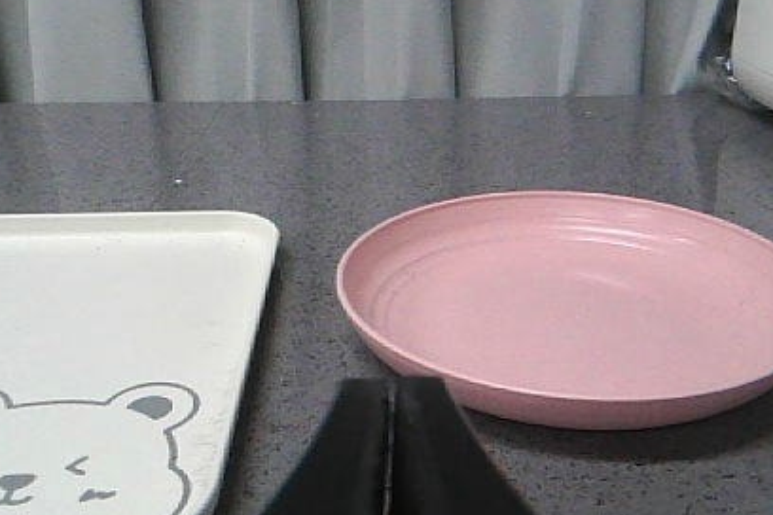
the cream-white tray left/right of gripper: left
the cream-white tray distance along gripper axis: 221 mm
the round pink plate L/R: right
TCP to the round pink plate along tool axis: 272 mm
